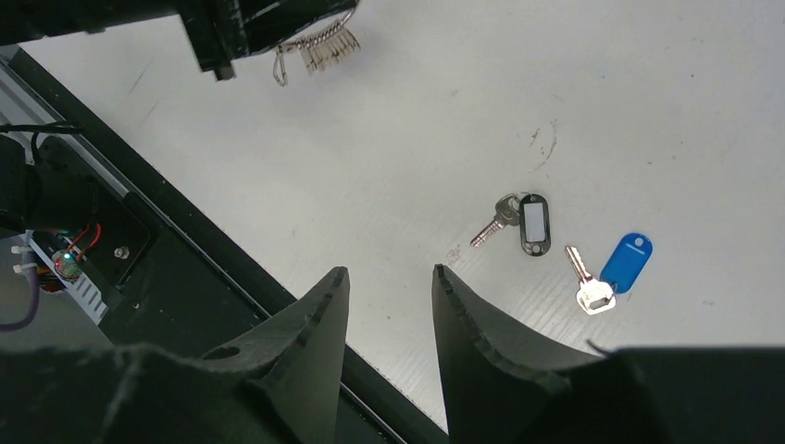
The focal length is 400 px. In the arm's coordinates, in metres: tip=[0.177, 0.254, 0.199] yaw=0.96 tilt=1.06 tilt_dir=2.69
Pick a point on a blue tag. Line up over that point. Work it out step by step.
Blue tag: at (630, 256)
Spot straight below the gripper: (451, 281)
Error right in the image ≈ 0.132 m
Error up in the image ≈ 0.017 m
Image right, in the arm's axes = (cos(yaw), sin(yaw)) = (cos(0.96), sin(0.96)) = (0.574, 0.819)
Image up, in the arm's axes = (-sin(yaw), cos(yaw)) = (-0.819, 0.574)
Move = error right · image right + error up · image up = 0.132 · (0.574, 0.819) + 0.017 · (-0.819, 0.574) = (0.062, 0.118) m
New position = tip + move = (0.177, 0.254) + (0.062, 0.118) = (0.239, 0.372) m
Distance to move = √(0.062² + 0.118²) = 0.133 m
Lined up before moving (within 0.02 m)? 0.133 ≥ 0.02, so no
